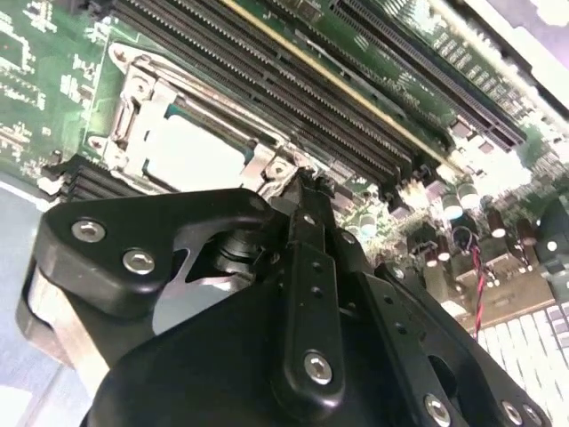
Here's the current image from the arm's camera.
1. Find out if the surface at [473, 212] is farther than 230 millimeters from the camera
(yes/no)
No.
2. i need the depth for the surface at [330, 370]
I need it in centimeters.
Somewhere near 6.3 centimeters.
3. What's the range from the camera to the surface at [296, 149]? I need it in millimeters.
About 161 millimeters from the camera.
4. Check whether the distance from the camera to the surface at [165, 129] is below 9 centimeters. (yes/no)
No.
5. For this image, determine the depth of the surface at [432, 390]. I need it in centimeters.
6.7 centimeters from the camera.
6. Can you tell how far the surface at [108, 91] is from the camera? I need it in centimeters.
15.7 centimeters or so.
